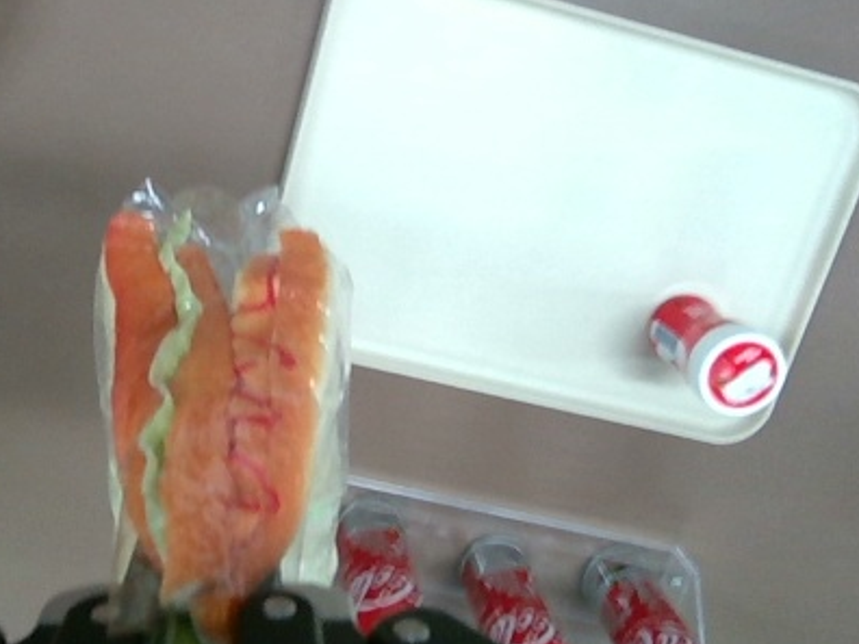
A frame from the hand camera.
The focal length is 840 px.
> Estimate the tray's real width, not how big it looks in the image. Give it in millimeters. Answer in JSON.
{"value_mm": 268}
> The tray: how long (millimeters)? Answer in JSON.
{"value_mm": 385}
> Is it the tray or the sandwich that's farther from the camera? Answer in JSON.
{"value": "tray"}
